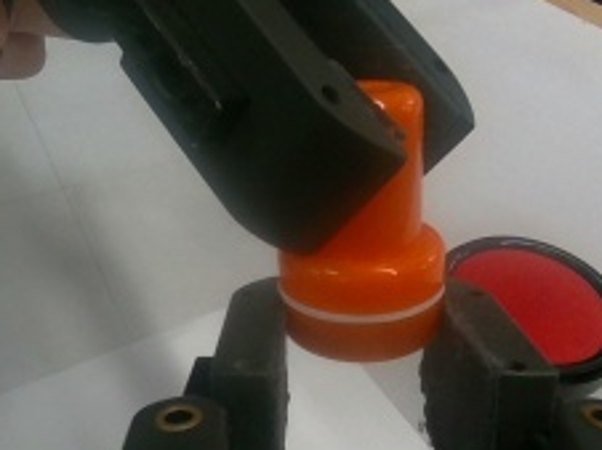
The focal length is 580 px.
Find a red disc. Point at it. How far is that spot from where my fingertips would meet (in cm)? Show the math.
Where the fingertips would meet: at (351, 326), depth: about 11.2 cm
Red disc: at (547, 296), depth: about 20.3 cm
Ahead = object depth - fingertip depth = 20.3 - 11.2 = 9.1 cm
Right of the fingertips: about 7.6 cm
Down from the fingertips: about -0.5 cm
Distance = sqrt(ahead^2 + right^2 + down^2) = sqrt(9.1^2 + 7.6^2 + (-0.5)^2) = 11.9 cm
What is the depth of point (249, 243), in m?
0.23
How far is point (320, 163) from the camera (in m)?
0.07
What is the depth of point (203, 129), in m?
0.07
